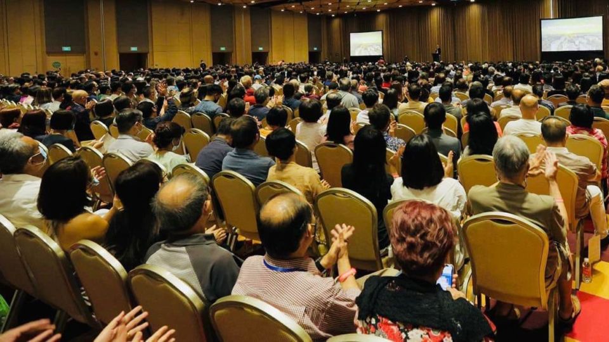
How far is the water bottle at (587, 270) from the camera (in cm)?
388.7
